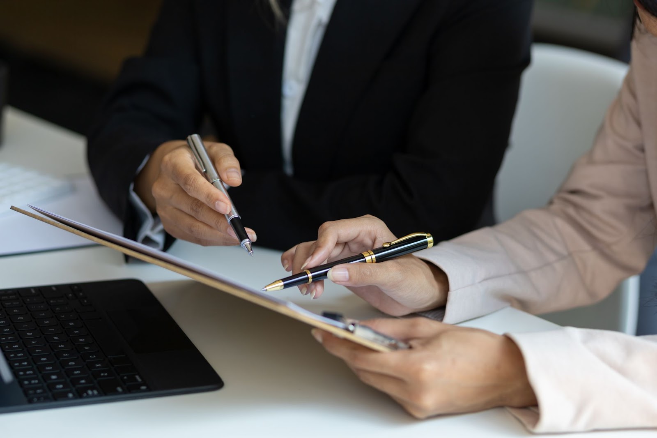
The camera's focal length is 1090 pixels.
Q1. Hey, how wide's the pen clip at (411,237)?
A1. Close to 0.4 centimetres.

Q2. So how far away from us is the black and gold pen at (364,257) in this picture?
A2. Depth: 83.5 centimetres.

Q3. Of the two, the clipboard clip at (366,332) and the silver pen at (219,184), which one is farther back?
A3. That's the silver pen.

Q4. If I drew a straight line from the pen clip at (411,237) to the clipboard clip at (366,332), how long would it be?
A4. About 14.3 centimetres apart.

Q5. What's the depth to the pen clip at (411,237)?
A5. Looks like 85.4 centimetres.

